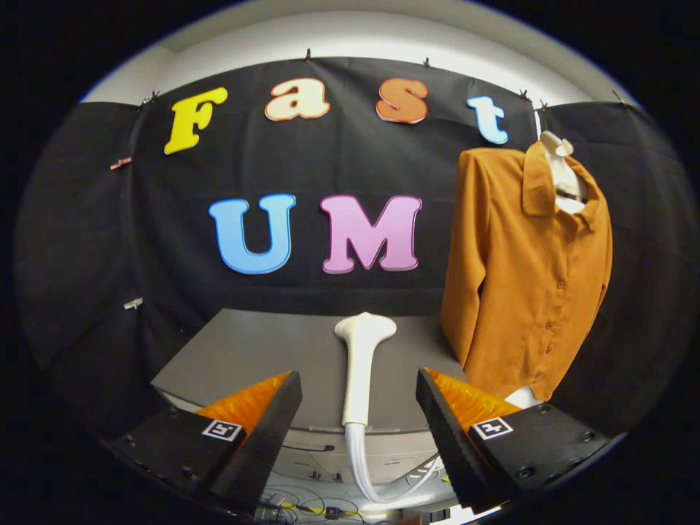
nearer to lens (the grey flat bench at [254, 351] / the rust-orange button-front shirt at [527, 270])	rust-orange button-front shirt
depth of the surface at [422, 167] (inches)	30.5
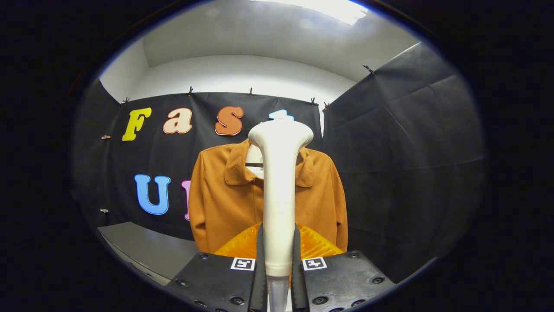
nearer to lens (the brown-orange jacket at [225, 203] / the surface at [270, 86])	brown-orange jacket at [225, 203]
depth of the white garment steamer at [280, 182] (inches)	5.0
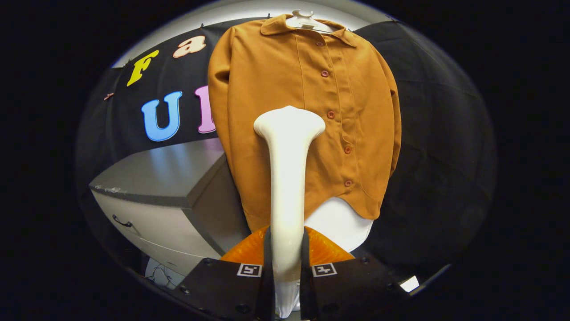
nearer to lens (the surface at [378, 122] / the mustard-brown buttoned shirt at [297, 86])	mustard-brown buttoned shirt at [297, 86]
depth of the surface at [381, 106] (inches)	10.3
